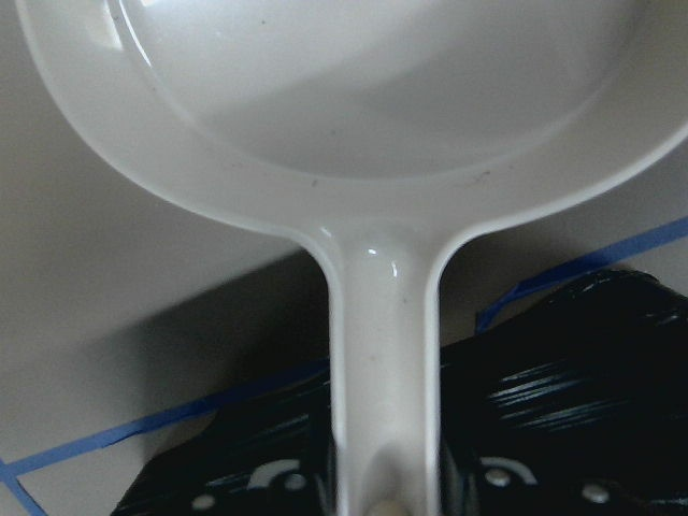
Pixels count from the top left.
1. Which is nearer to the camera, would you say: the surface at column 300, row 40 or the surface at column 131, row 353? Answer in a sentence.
I'd say the surface at column 300, row 40.
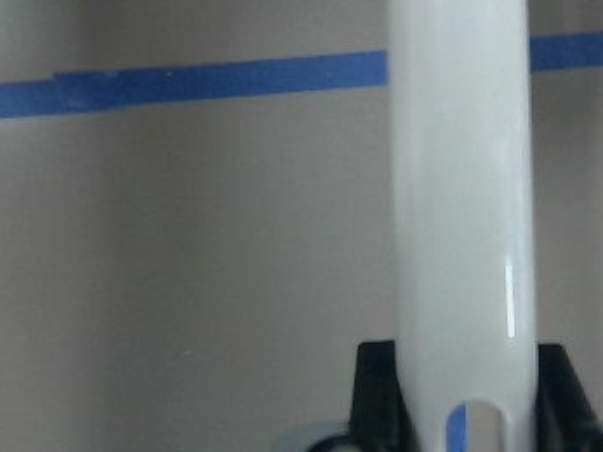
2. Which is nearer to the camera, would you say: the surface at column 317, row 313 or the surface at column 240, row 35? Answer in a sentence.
I'd say the surface at column 240, row 35.
